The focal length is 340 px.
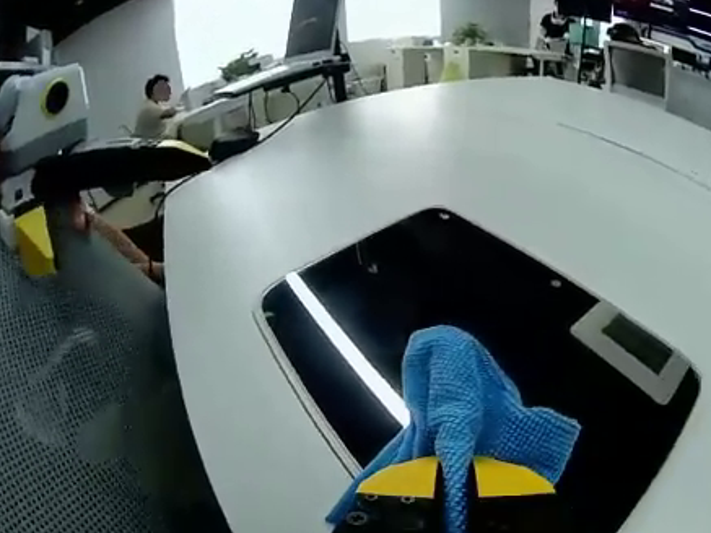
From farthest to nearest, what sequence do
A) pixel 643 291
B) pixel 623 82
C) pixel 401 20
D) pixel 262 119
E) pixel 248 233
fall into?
pixel 401 20, pixel 262 119, pixel 623 82, pixel 248 233, pixel 643 291

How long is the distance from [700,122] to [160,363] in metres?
1.359

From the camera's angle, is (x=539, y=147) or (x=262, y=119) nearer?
(x=539, y=147)

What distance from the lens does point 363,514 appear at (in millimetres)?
67

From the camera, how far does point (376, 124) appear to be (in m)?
0.513

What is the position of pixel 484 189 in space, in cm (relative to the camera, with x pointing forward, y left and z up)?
(28.5, -11.1, 7.1)

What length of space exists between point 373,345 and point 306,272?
8.2 cm

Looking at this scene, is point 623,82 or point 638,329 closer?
point 638,329

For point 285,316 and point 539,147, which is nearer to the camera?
point 285,316

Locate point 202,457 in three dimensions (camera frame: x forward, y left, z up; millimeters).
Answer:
(140, 82, -90)

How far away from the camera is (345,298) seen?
201mm

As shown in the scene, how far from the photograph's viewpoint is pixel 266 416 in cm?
15.3

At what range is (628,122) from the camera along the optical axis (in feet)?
1.543

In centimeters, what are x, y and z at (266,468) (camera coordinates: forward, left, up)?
(13.1, 4.5, -8.7)

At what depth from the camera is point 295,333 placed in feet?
0.613

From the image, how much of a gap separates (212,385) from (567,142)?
473 mm

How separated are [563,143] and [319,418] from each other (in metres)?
0.431

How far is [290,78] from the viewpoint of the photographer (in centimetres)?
74.0

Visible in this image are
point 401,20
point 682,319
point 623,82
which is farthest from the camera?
point 401,20

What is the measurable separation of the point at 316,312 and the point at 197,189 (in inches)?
14.06

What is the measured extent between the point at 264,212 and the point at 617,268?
305mm

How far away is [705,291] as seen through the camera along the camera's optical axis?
0.466 ft

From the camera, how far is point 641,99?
48.26 inches
